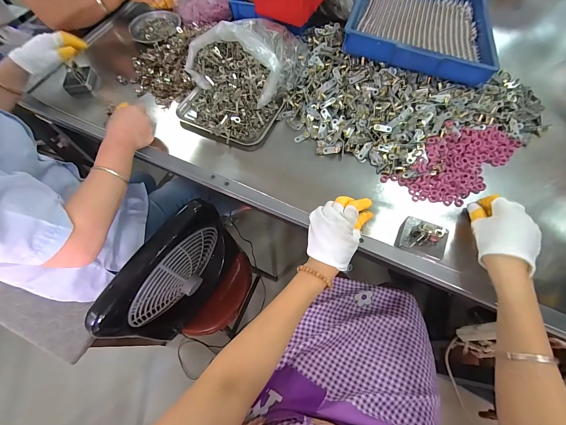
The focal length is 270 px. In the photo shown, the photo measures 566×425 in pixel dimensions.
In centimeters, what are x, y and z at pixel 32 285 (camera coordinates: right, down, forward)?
(-46.5, 13.5, 50.3)

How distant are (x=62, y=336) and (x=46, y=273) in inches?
9.75

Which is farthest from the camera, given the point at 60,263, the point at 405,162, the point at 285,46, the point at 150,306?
the point at 285,46

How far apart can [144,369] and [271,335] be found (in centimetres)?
98.8

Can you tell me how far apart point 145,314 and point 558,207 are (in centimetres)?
76.7

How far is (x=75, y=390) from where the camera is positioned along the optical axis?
1058 mm

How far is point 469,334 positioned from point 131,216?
2.631ft

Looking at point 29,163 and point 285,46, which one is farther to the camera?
point 285,46

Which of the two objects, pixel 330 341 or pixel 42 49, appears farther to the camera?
pixel 42 49

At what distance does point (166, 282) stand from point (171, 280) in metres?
0.01

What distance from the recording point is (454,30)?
1.973ft

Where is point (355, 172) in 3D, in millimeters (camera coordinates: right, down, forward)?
(135, -74, 505)

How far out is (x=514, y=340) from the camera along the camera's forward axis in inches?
12.86

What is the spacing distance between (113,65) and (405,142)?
3.354ft

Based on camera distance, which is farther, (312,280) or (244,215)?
(244,215)

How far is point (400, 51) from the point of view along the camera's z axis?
0.51 metres

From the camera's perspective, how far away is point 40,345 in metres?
0.64

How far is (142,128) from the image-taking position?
0.50 m

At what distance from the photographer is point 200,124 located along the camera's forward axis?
559 millimetres

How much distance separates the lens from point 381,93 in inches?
21.20

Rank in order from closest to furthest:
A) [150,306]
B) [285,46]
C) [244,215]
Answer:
[150,306] < [285,46] < [244,215]

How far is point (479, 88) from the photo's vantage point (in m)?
0.53

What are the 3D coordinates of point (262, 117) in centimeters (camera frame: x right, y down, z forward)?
(-4.2, -19.4, 55.6)
